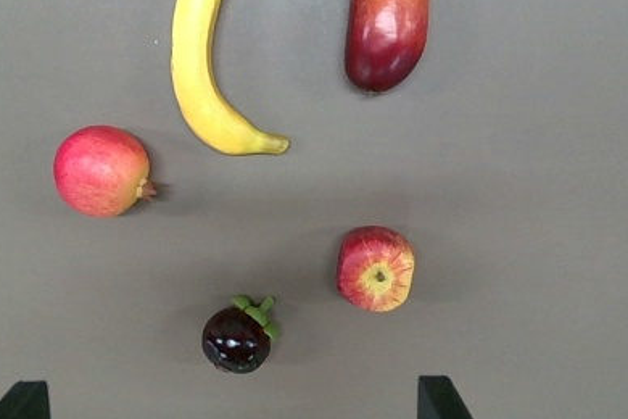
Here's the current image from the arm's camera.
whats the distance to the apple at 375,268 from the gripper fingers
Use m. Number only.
0.356
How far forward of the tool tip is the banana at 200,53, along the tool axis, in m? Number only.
0.367
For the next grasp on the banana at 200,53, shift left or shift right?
left
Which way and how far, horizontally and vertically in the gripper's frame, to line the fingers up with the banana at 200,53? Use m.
left by 0.054 / up by 0.116
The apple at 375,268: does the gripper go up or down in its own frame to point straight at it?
down
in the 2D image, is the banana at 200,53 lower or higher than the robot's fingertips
higher
